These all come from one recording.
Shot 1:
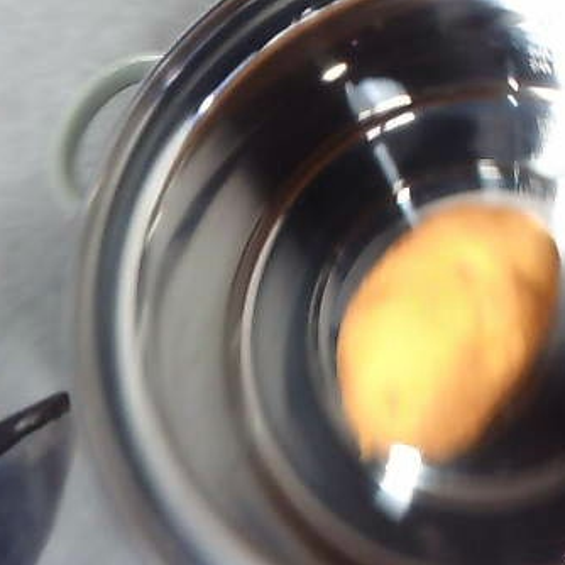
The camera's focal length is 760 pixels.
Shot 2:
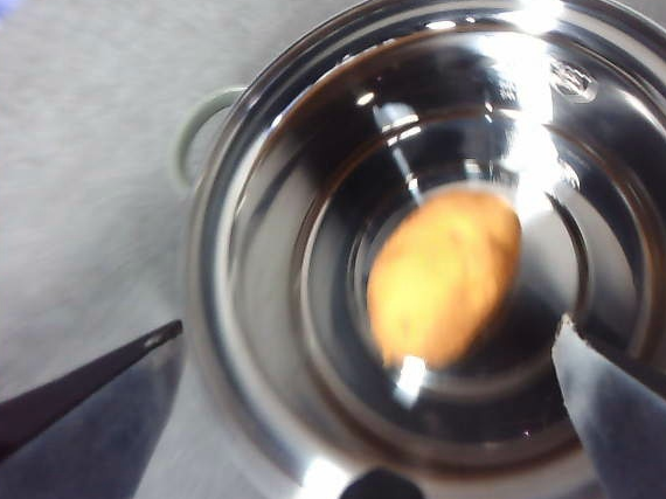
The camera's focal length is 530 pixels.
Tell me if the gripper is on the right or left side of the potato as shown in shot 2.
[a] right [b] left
[b]
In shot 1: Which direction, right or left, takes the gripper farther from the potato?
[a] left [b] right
[a]
